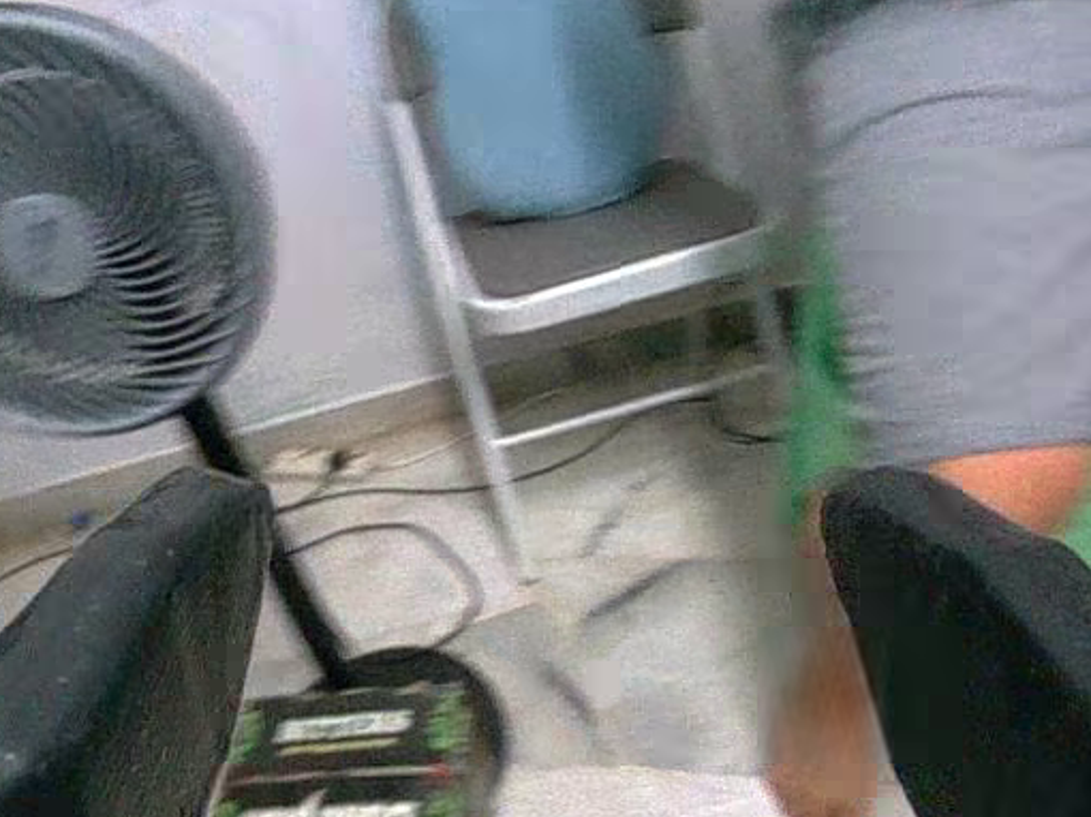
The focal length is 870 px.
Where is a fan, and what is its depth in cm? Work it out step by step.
Position in the image: (48, 214)
Endpoints: (16, 424), (103, 22)
Size in the image = √((103 − 16)² + (424 − 22)²) = 411 px
True size ≈ 24.8 cm
Distance from the camera = focal length × true size / size in the image = 870 × 24.8 / 411 = 52.5 cm
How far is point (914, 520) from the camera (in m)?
0.083
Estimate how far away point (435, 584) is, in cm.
116.7
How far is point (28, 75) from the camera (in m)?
0.500
